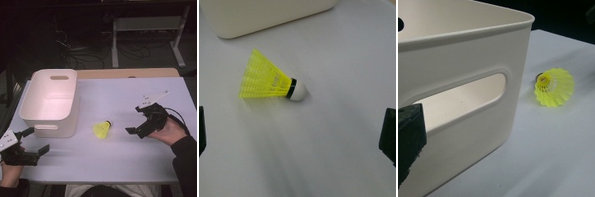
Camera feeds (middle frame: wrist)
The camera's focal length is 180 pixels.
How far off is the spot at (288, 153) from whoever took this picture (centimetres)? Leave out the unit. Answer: 19.9
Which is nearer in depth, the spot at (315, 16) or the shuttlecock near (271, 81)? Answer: shuttlecock near (271, 81)
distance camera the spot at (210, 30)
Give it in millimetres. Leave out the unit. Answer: 298
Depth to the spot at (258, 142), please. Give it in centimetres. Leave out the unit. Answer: 20.2
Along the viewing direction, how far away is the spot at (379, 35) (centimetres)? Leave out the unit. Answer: 32.1
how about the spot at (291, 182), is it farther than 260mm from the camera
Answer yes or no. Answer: No
